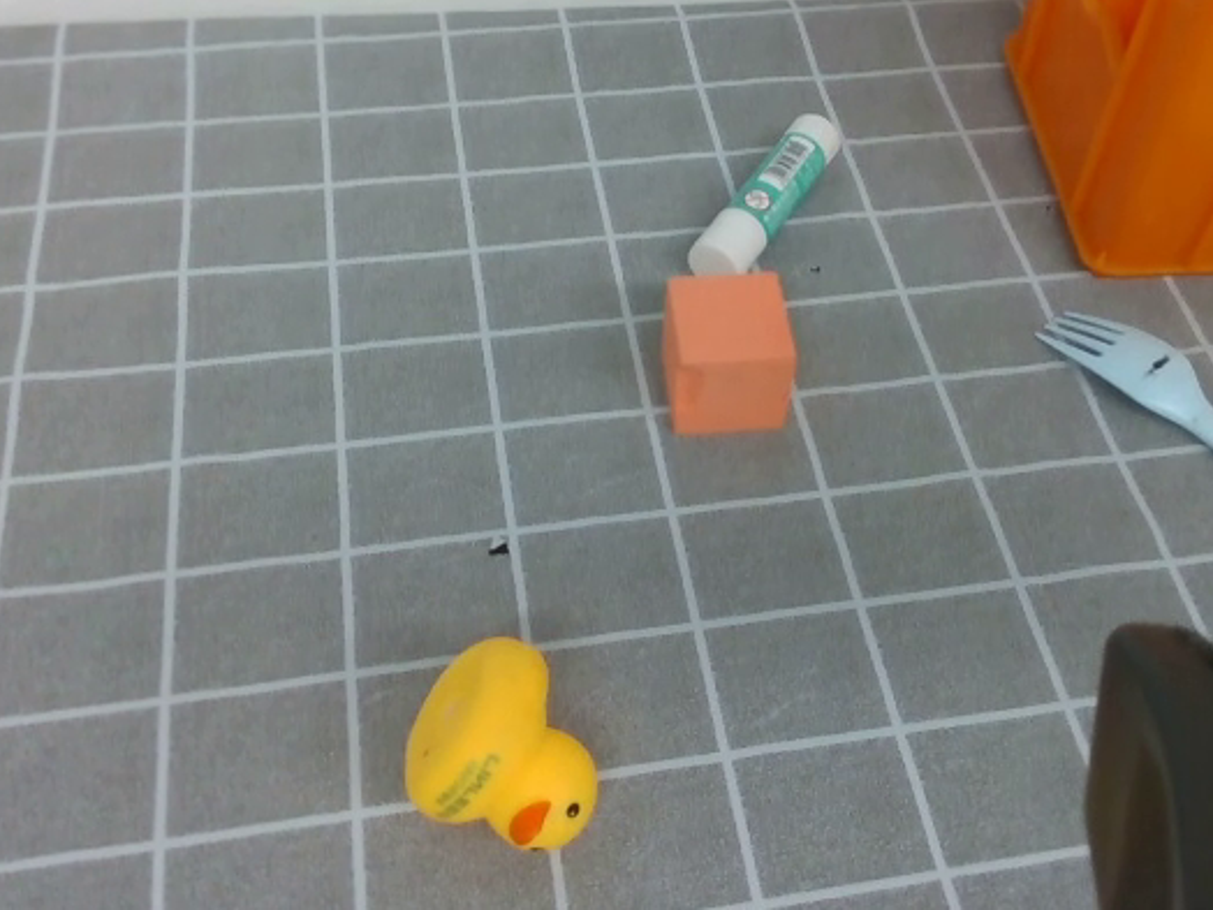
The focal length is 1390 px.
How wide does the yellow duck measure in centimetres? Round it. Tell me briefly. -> 5 cm or so.
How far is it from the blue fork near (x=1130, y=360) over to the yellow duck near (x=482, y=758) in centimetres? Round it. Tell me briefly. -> Just about 26 cm.
